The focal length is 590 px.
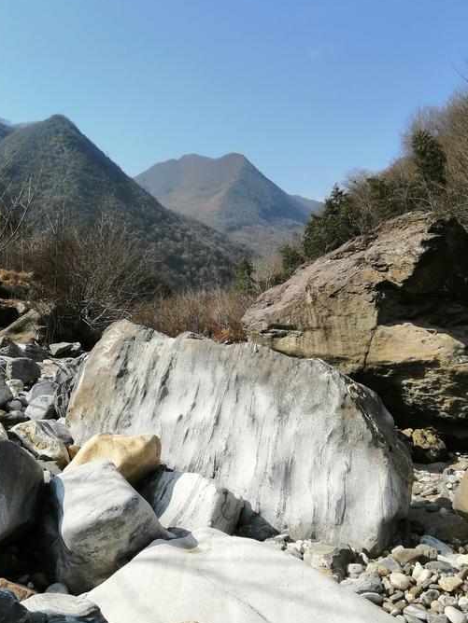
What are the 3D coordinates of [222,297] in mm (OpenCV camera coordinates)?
(-293, -376, 15380)

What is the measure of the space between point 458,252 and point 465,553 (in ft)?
9.70

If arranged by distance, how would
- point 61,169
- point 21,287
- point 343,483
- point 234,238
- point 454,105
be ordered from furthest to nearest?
point 234,238 → point 61,169 → point 454,105 → point 21,287 → point 343,483

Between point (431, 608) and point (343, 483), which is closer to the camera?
point (431, 608)

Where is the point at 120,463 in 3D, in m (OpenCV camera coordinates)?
(-0.68, 0.92, 3.54)

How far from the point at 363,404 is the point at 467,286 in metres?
2.42

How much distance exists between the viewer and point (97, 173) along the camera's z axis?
48626mm

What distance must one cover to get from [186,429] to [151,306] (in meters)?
10.8

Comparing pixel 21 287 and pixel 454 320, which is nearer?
pixel 454 320

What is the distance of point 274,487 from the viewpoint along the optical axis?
3.66 metres

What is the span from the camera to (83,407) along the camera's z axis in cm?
445

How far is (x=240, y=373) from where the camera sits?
4.11 m

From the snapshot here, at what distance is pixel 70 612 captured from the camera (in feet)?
7.33

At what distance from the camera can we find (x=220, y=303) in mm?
14474

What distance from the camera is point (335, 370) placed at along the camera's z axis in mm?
3925

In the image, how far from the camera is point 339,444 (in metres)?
3.64

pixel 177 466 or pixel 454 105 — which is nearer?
pixel 177 466

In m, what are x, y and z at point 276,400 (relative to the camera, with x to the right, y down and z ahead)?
(0.28, 0.59, 3.94)

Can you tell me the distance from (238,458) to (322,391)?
70 centimetres

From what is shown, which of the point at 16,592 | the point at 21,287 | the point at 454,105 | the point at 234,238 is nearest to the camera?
the point at 16,592

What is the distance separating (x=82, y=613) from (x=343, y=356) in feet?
11.5

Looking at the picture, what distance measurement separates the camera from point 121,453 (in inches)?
141

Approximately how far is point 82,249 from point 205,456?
34.2 feet
